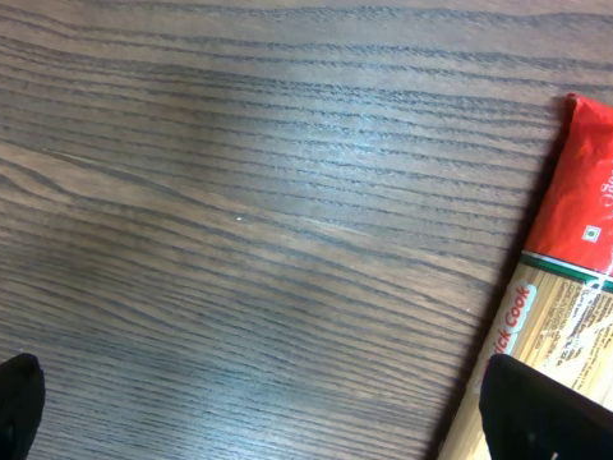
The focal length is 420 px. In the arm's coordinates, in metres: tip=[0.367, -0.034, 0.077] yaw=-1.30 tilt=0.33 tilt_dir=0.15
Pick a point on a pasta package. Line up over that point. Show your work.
Pasta package: at (579, 318)
Spot straight below the gripper: (246, 283)
Error right in the image ≈ 0.135 m
Error up in the image ≈ -0.008 m
Image right, in the arm's axes = (cos(yaw), sin(yaw)) = (cos(-1.30), sin(-1.30)) = (0.267, -0.964)
Image up, in the arm's axes = (-sin(yaw), cos(yaw)) = (0.964, 0.267)
Move = error right × image right + error up × image up = 0.135 × (0.267, -0.964) + (-0.008) × (0.964, 0.267) = (0.028, -0.132) m
New position = tip + move = (0.367, -0.034) + (0.028, -0.132) = (0.395, -0.166) m
Distance to move = √(0.028² + (-0.132)²) = 0.135 m
Lined up before the move (within 0.02 m)? 0.135 ≥ 0.02, so no
